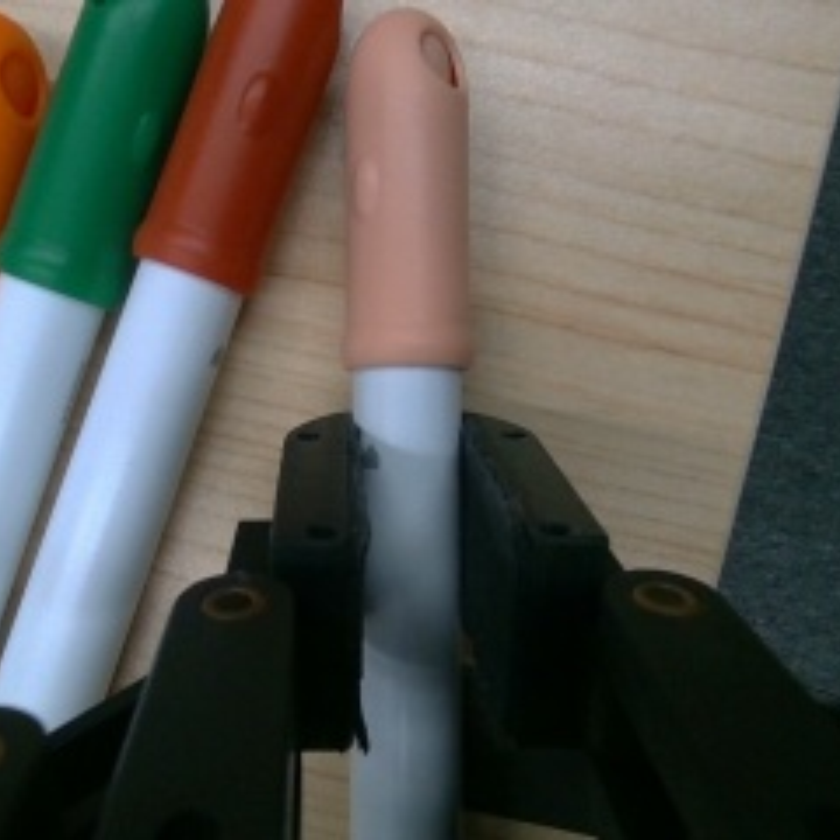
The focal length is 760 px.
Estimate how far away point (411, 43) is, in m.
0.080
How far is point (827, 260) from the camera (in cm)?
74.6
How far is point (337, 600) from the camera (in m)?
0.069
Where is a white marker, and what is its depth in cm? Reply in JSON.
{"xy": [407, 341], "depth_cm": 8.1}
